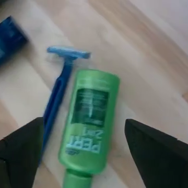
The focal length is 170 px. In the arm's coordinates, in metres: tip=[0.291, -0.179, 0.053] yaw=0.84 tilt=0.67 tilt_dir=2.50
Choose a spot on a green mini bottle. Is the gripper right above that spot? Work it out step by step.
Green mini bottle: pixel (89, 123)
Going straight down, the gripper lands at: (85, 129)
Gap right in the picture ≈ 0.002 m
Gap up in the picture ≈ 0.005 m
Picture right, in the arm's axes = (cos(yaw), sin(yaw)) = (cos(0.84), sin(0.84)) = (0.667, 0.745)
Picture up, in the arm's axes = (-sin(yaw), cos(yaw)) = (-0.745, 0.667)
Move = gap right × picture right + gap up × picture up = 0.002 × (0.667, 0.745) + 0.005 × (-0.745, 0.667) = (-0.002, 0.005) m
Goal = tip + move = (0.291, -0.179) + (-0.002, 0.005) = (0.289, -0.174) m
Distance to move = √((-0.002)² + 0.005²) = 0.005 m
Lined up (within 0.02 m)? 0.005 < 0.02, so yes
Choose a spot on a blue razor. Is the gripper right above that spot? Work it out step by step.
Blue razor: pixel (58, 94)
Going straight down, the gripper lands at: (85, 129)
Gap right in the picture ≈ -0.024 m
Gap up in the picture ≈ 0.034 m
Picture right, in the arm's axes = (cos(yaw), sin(yaw)) = (cos(0.84), sin(0.84)) = (0.667, 0.745)
Picture up, in the arm's axes = (-sin(yaw), cos(yaw)) = (-0.745, 0.667)
Move = gap right × picture right + gap up × picture up = -0.024 × (0.667, 0.745) + 0.034 × (-0.745, 0.667) = (-0.041, 0.005) m
Goal = tip + move = (0.291, -0.179) + (-0.041, 0.005) = (0.250, -0.174) m
Distance to move = √((-0.041)² + 0.005²) = 0.041 m
Lined up (within 0.02 m)? 0.041 ≥ 0.02, so no
